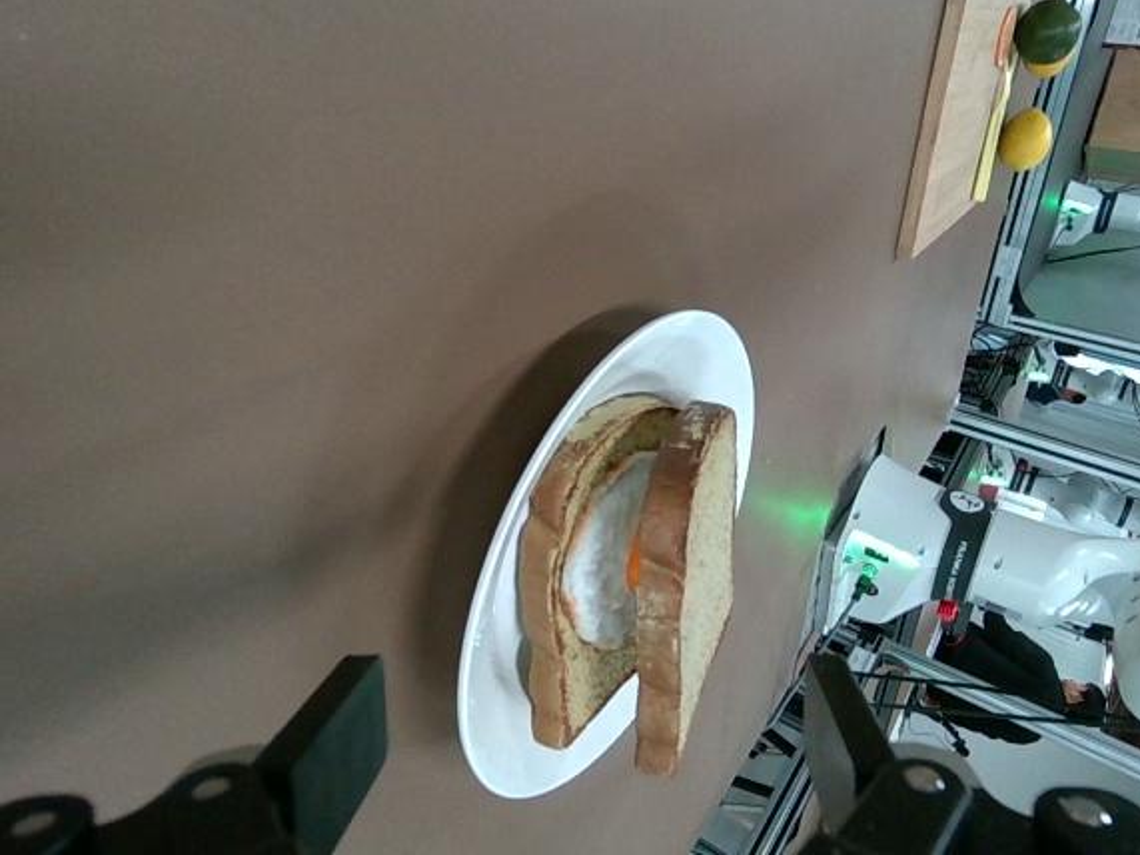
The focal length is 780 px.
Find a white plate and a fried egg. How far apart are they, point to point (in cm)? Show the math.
White plate: at (685, 356), depth ≈ 35.7 cm
Fried egg: at (601, 600), depth ≈ 32.6 cm
Offset across the image ≈ 11.0 cm
Depth offset = 35.7 - 32.6 = 3.1 cm
Distance = √(offset across the image² + depth offset²) = √(11.0² + 3.1²) = 11.4 cm
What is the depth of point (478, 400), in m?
0.27
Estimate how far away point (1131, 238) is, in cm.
238.8
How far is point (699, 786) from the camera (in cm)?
70.8
